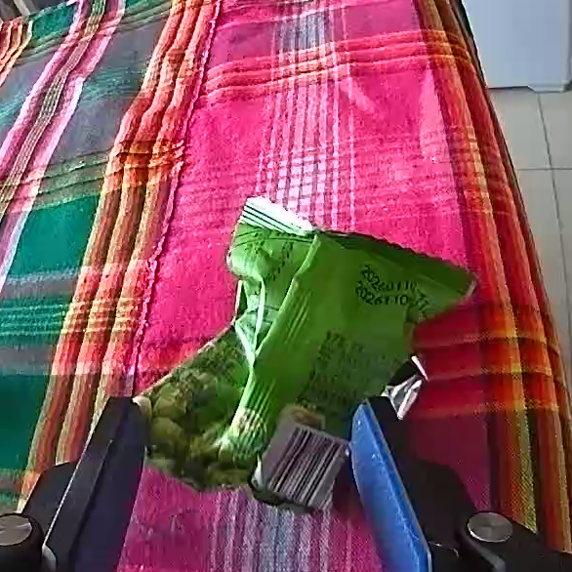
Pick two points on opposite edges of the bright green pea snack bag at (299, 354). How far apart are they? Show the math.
Actual size ~ 6.6 cm
Opposite edges: (229, 485), (364, 236)
Apparent size = sqrt((364 - 229)**2 + (485 - 236)**2) = 283 px
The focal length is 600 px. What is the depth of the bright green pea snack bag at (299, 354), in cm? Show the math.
Depth = focal length * actual size / apparent size = 600 * 6.6 / 283 = 14.0 cm
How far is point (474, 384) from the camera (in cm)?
13.8
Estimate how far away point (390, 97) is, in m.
0.210
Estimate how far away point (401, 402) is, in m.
0.130
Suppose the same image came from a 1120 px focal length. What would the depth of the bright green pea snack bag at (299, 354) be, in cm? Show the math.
Depth = focal length * actual size / apparent size = 1120 * 6.6 / 283 = 26.1 cm
